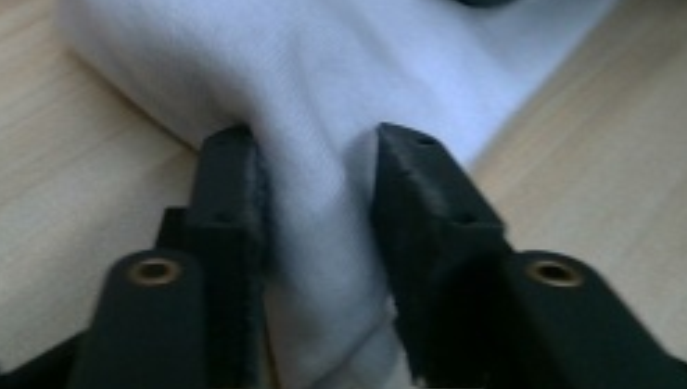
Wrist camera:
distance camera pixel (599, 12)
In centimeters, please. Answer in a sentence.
The z-distance from the camera to pixel (599, 12) is 15.4cm.

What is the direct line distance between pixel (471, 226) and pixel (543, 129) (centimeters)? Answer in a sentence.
The straight-line distance between pixel (471, 226) and pixel (543, 129) is 8.1cm.

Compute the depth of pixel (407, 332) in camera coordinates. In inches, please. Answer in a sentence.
From the viewpoint of this photo, pixel (407, 332) is 3.2in away.

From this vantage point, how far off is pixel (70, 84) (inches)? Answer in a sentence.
The depth of pixel (70, 84) is 4.5in.

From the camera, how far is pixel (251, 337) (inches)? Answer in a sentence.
In camera coordinates, pixel (251, 337) has a depth of 2.9in.

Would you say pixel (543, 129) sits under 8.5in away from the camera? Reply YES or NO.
YES

